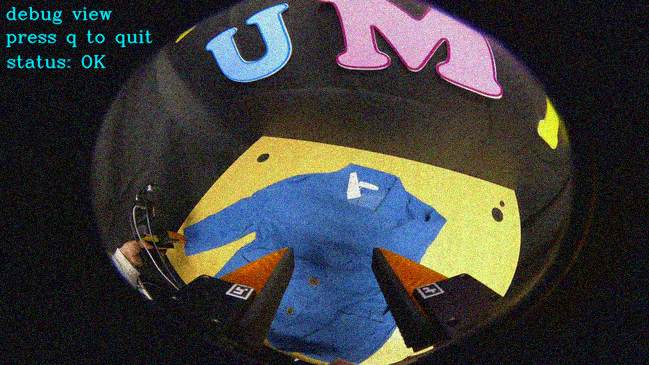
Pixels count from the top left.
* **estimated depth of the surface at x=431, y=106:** 26.3 centimetres
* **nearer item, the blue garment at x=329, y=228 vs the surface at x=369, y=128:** the blue garment at x=329, y=228
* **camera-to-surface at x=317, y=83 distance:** 33.5 centimetres
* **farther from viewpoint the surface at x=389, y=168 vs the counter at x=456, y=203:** the surface at x=389, y=168
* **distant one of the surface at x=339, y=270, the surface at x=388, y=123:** the surface at x=388, y=123
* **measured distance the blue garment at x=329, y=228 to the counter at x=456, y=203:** 36.6 centimetres
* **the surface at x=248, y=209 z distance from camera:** 43.6 centimetres
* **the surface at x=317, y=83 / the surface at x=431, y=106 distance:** 28.2 centimetres
